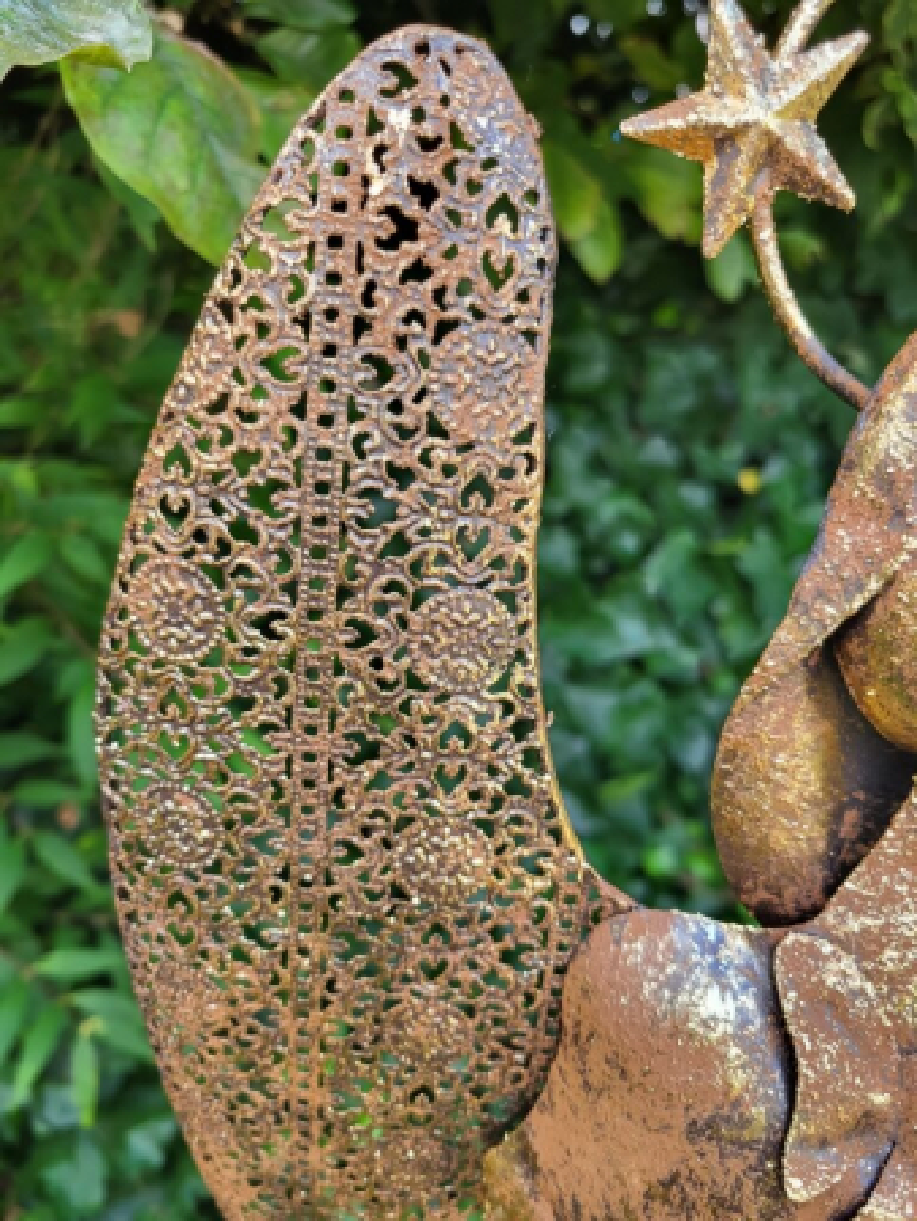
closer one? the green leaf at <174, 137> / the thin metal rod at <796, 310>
The thin metal rod

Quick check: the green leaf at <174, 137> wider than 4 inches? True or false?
False

